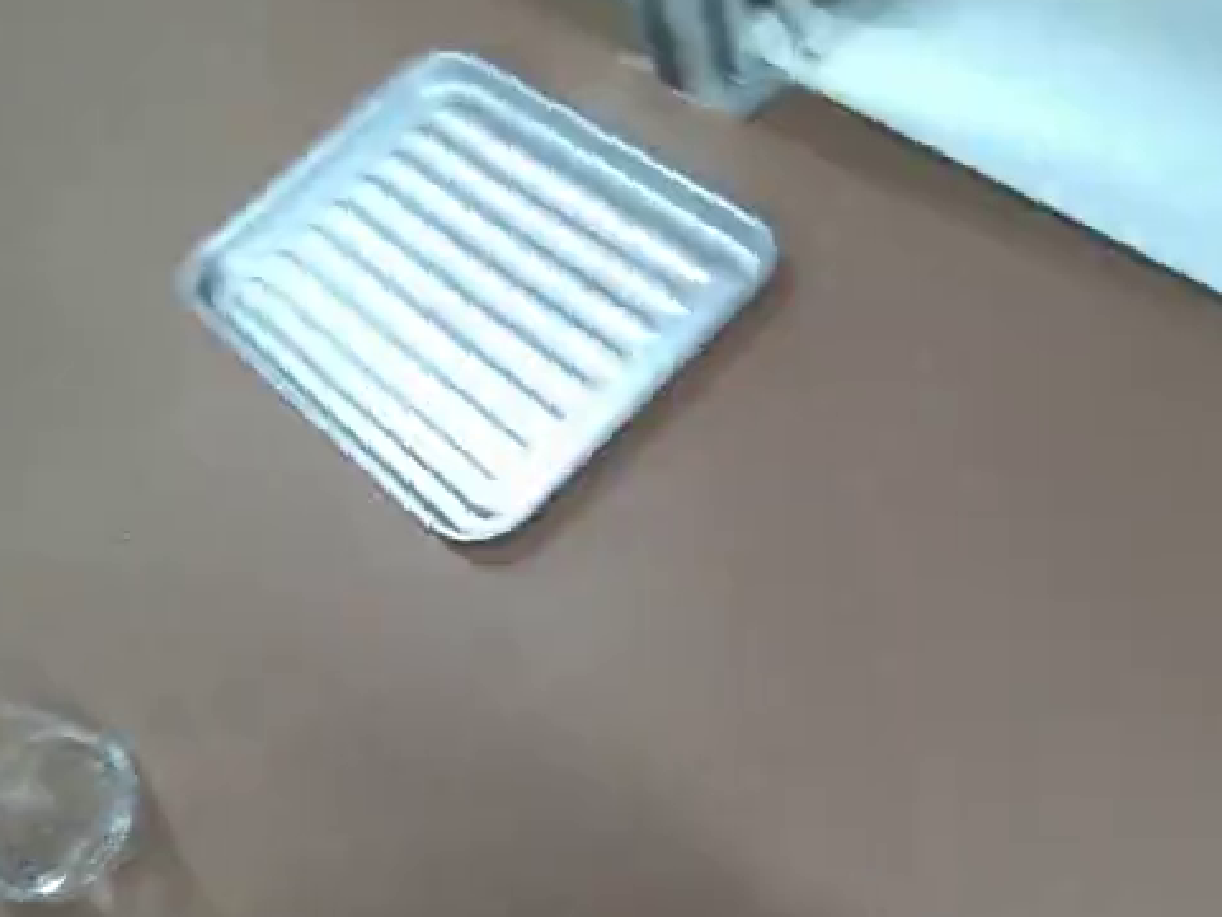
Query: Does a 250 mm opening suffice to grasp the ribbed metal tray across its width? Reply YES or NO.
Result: YES.
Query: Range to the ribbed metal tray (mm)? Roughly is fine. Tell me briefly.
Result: It's about 471 mm away.
